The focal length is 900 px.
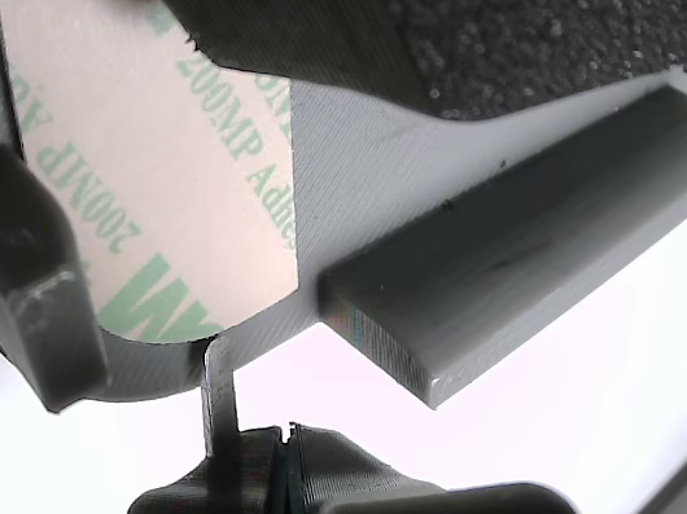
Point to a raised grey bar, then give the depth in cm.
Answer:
(534, 240), 12.1 cm

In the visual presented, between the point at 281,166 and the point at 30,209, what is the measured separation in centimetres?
3.8

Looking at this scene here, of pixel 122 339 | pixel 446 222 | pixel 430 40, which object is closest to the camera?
pixel 430 40

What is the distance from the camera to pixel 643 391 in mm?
414

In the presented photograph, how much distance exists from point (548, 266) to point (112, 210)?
61 millimetres

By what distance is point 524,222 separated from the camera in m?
0.124

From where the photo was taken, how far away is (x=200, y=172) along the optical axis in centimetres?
9.0

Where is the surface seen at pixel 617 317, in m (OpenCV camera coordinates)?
(0.107, 0.023, 0.336)

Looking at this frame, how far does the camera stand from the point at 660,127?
145 mm

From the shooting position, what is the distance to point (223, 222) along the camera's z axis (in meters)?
0.096

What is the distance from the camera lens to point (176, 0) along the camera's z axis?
0.062 meters

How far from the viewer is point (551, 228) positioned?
124mm

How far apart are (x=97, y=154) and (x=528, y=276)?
61 mm

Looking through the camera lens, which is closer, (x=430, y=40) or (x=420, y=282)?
(x=430, y=40)

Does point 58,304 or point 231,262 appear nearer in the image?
point 58,304

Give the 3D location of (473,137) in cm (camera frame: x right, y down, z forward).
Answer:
(1.8, -1.7, 12.3)

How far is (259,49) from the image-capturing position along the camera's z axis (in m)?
0.064

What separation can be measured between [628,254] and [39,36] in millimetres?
92
